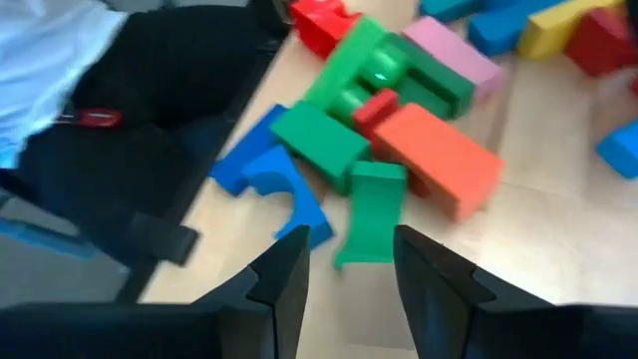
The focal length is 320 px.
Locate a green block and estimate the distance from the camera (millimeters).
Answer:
(367, 214), 189 millimeters

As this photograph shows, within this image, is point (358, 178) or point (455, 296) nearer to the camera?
point (455, 296)

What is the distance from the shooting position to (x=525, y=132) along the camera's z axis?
0.656ft

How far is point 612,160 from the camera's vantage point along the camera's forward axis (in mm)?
176

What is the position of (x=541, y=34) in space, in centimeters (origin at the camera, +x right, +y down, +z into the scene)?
(14.1, -9.3, 20.4)

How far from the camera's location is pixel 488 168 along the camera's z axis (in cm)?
15.4

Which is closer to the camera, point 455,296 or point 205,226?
point 455,296

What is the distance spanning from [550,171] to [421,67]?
0.10m

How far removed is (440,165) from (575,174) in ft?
0.29

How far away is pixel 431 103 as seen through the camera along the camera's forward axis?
0.21 m

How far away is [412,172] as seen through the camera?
0.18 meters

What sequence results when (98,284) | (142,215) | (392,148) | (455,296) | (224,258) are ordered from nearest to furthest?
(455,296), (392,148), (224,258), (142,215), (98,284)

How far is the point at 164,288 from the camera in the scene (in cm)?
21.3

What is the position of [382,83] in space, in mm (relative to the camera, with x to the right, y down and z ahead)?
(40, -62, 207)

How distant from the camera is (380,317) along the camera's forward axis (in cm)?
17.4

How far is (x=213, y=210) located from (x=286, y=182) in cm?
6.5

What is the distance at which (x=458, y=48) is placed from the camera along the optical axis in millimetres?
221

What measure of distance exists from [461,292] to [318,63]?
23.9 centimetres
